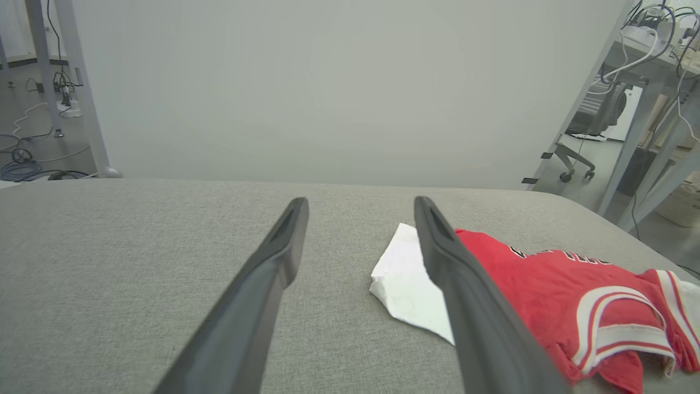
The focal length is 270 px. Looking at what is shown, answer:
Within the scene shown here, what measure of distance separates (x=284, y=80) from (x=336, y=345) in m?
0.514

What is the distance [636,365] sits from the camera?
0.214m

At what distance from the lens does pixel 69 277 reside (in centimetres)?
22.0

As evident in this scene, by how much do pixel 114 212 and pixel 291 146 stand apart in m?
0.389

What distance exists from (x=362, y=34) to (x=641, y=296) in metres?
0.581

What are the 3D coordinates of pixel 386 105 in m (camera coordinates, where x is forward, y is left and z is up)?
(0.636, -0.090, 0.198)

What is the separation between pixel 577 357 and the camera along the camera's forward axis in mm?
195

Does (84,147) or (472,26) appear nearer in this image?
(472,26)

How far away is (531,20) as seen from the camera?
59.9cm

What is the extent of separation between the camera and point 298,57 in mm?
544

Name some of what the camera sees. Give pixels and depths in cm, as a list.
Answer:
- garment (525,285): 25.3 cm

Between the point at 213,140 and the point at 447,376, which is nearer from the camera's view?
the point at 447,376

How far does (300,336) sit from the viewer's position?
21.2 centimetres

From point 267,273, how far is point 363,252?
0.242 meters

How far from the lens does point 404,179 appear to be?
760 millimetres

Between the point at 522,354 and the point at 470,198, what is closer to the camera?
the point at 522,354

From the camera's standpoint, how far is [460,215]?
16.70 inches

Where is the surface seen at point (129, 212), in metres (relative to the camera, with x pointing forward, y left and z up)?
(0.304, 0.256, -0.028)
